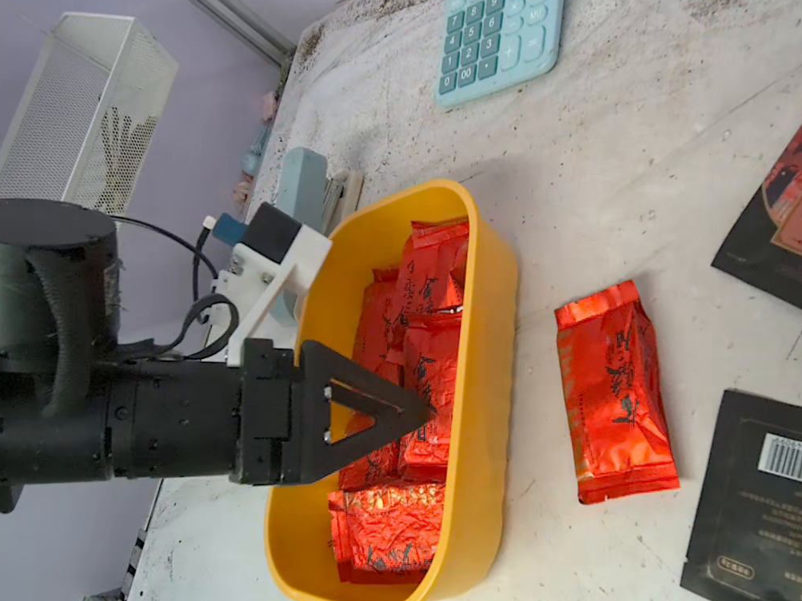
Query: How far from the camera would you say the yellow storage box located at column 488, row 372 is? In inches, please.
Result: 11.9 in
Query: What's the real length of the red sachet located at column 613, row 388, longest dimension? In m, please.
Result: 0.105 m
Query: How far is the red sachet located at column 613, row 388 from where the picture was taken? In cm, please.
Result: 28.1 cm
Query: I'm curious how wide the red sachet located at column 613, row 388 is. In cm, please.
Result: 5.1 cm
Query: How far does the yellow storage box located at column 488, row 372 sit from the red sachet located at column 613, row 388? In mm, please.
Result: 68 mm
